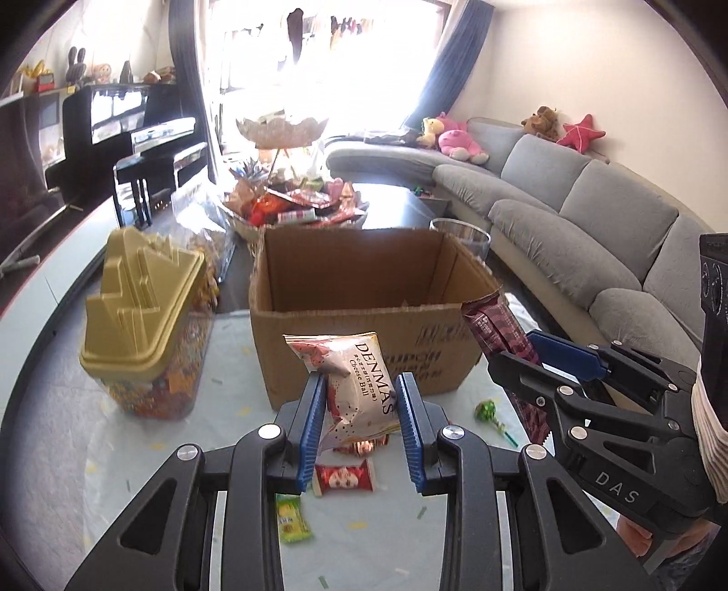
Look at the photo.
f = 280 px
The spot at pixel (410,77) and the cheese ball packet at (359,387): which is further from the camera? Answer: The spot at pixel (410,77)
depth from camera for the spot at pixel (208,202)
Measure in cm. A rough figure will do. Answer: About 48 centimetres
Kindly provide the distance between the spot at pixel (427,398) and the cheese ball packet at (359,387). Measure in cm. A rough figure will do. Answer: About 24 centimetres
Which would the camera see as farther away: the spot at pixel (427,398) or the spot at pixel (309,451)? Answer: The spot at pixel (427,398)
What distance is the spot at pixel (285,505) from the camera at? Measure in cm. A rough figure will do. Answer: About 20 centimetres
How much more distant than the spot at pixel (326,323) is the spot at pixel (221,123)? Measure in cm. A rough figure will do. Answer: About 272 centimetres
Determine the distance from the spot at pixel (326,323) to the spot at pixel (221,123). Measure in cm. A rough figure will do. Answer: About 423 centimetres
